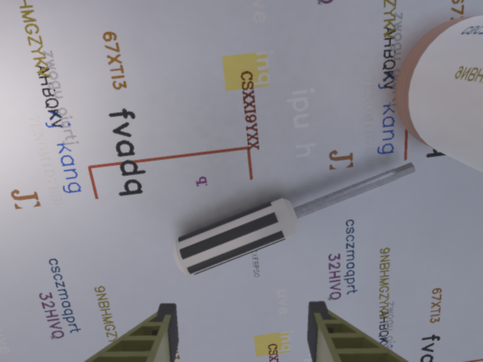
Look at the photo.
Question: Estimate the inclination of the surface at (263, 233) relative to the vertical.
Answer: Approximately 83°

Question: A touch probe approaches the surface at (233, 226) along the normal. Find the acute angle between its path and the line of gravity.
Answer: Approximately 69°

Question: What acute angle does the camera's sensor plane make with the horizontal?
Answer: Approximately 20°

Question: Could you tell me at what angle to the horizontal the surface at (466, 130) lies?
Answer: Approximately 90°

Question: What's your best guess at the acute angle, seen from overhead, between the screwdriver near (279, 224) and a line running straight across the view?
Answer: Approximately 22°

